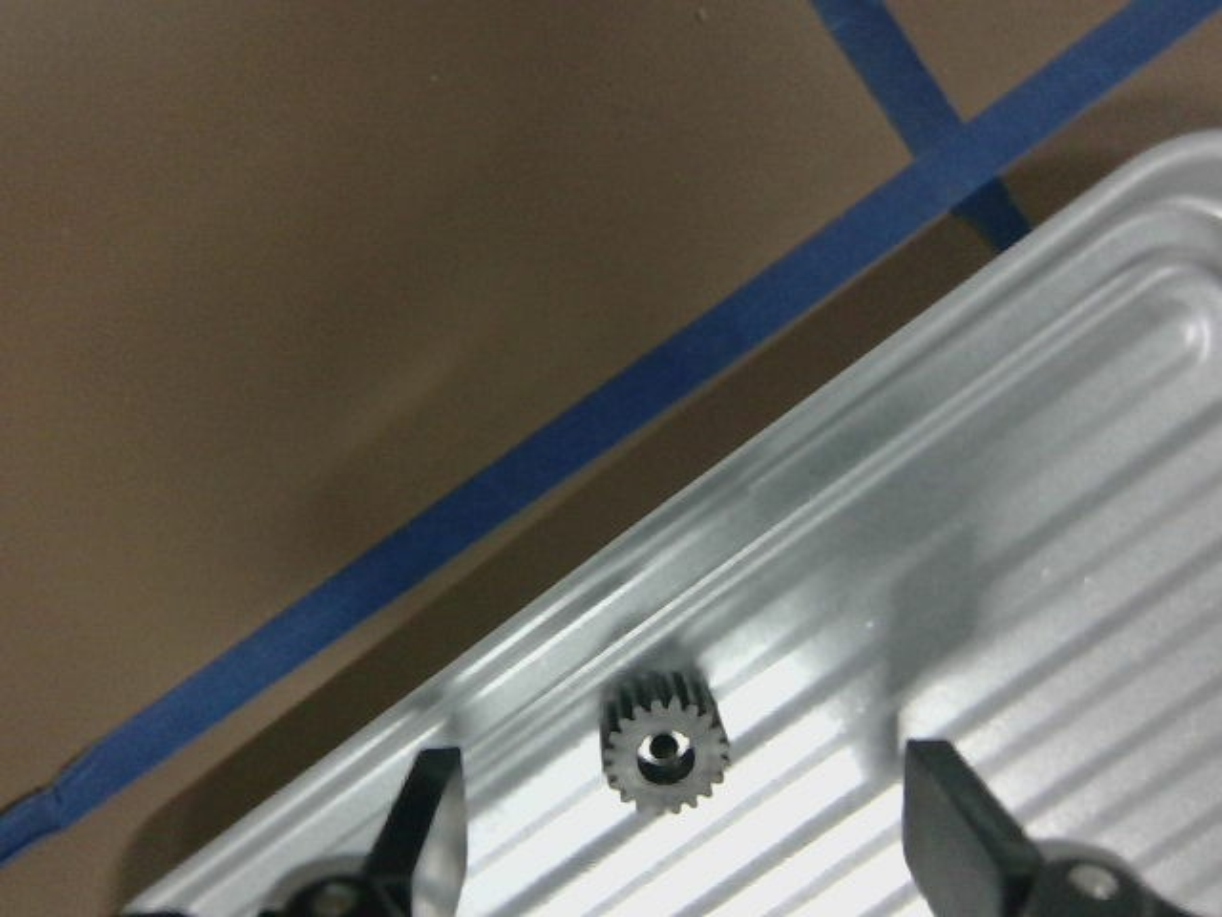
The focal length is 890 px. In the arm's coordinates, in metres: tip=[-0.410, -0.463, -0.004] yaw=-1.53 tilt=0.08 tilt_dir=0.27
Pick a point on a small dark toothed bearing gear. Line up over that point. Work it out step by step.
Small dark toothed bearing gear: pixel (661, 747)
Where the gripper would land: (680, 778)
Error right in the picture ≈ -0.003 m
Error up in the picture ≈ 0.007 m
Picture right, in the arm's axes = (cos(yaw), sin(yaw)) = (cos(-1.53), sin(-1.53)) = (0.041, -0.999)
Picture up, in the arm's axes = (-sin(yaw), cos(yaw)) = (0.999, 0.041)
Move = error right × picture right + error up × picture up = -0.003 × (0.041, -0.999) + 0.007 × (0.999, 0.041) = (0.007, 0.003) m
New position = tip + move = (-0.410, -0.463) + (0.007, 0.003) = (-0.403, -0.460) m
Distance to move = √(0.007² + 0.003²) = 0.008 m
Lined up before the move (within 0.02 m)? 0.008 < 0.02, so yes
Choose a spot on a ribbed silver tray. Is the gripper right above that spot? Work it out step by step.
Ribbed silver tray: pixel (1070, 574)
Where the gripper would land: (680, 778)
Error right in the picture ≈ 0.069 m
Error up in the picture ≈ 0.037 m
Picture right, in the arm's axes = (cos(yaw), sin(yaw)) = (cos(-1.53), sin(-1.53)) = (0.041, -0.999)
Picture up, in the arm's axes = (-sin(yaw), cos(yaw)) = (0.999, 0.041)
Move = error right × picture right + error up × picture up = 0.069 × (0.041, -0.999) + 0.037 × (0.999, 0.041) = (0.040, -0.067) m
New position = tip + move = (-0.410, -0.463) + (0.040, -0.067) = (-0.370, -0.530) m
Distance to move = √(0.040² + (-0.067)²) = 0.078 m
Lined up (within 0.02 m)? 0.078 ≥ 0.02, so no
